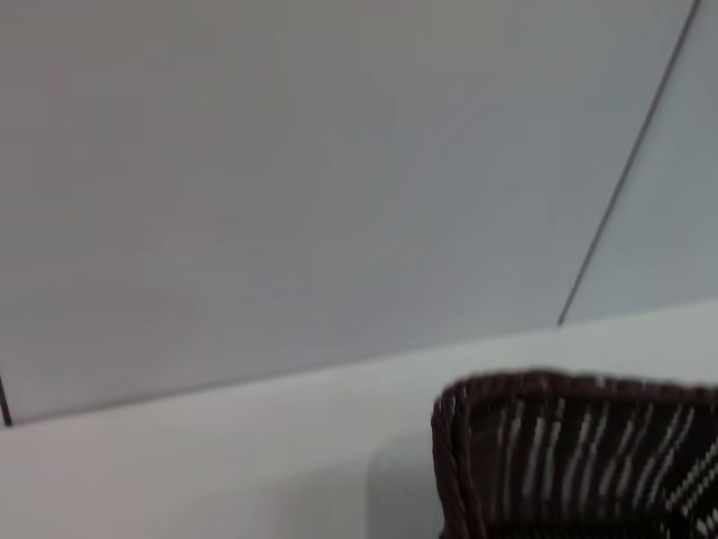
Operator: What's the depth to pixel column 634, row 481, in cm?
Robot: 47.1 centimetres
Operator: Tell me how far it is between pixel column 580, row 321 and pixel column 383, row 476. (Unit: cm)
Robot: 24.0 centimetres
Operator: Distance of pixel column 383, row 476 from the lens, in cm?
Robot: 48.6 centimetres
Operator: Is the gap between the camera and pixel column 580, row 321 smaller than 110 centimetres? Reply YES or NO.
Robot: YES
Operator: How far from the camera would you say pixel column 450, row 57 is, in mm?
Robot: 401 millimetres
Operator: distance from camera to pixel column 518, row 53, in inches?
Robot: 16.3 inches
